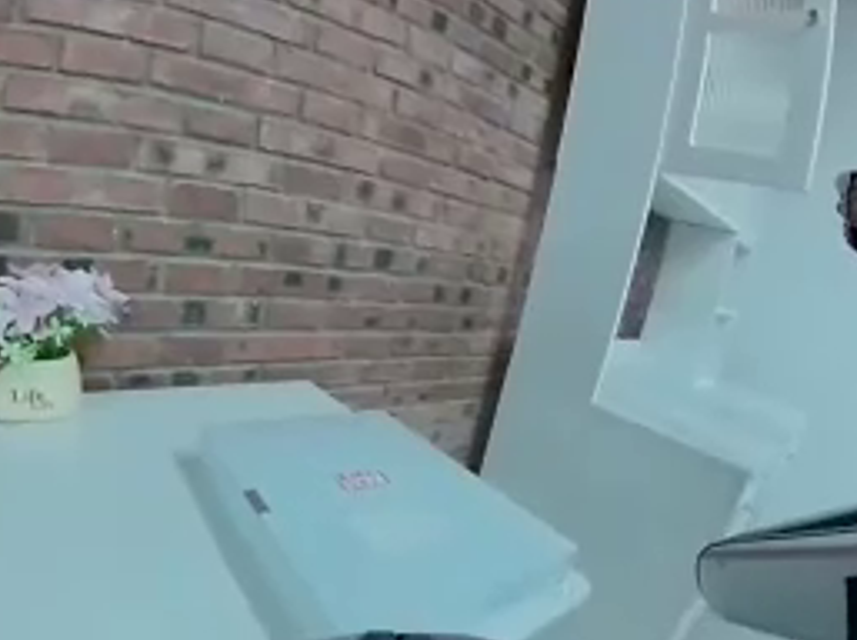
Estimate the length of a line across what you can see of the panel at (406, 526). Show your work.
Real size ≈ 31.4 cm
Endpoints: (207, 532), (543, 523)
Apparent size = √((543 - 207)² + (532 - 523)²) = 336 px
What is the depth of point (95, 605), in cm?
33.1
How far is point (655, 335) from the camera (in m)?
1.565
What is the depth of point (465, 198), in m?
1.015
